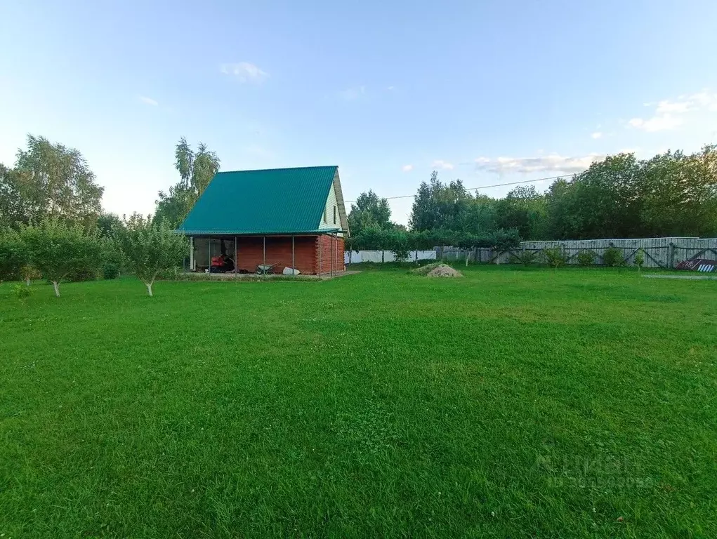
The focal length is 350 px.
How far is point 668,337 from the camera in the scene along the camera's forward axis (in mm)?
5266

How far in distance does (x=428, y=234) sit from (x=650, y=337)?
24.5 meters

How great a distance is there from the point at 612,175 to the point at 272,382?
31.9 m

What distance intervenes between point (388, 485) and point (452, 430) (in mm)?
825

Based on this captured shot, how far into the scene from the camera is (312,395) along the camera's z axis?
3.54 meters

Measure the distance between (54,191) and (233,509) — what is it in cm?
3875

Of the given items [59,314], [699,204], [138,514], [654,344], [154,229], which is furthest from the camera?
[699,204]

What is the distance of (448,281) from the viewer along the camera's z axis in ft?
49.4

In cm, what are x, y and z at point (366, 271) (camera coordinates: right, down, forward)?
(58, 17, 2391)

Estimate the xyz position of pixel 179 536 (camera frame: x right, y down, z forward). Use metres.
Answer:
(-1.00, 1.49, 1.95)

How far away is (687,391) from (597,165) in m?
30.8

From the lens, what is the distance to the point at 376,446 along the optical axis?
2.68 meters

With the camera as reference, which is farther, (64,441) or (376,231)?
(376,231)

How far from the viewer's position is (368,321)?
6910 mm

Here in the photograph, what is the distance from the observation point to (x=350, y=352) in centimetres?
489

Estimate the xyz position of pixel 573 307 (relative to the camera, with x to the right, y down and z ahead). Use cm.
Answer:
(488, 87, 795)

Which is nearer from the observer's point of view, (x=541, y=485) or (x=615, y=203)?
(x=541, y=485)

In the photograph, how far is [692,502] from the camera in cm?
204

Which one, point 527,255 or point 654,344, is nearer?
point 654,344

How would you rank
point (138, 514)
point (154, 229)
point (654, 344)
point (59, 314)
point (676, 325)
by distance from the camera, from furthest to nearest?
point (154, 229) → point (59, 314) → point (676, 325) → point (654, 344) → point (138, 514)

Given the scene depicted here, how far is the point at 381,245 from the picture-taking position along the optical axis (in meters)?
29.4

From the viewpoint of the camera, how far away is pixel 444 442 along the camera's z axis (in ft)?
8.79

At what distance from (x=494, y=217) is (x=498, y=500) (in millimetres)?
38378
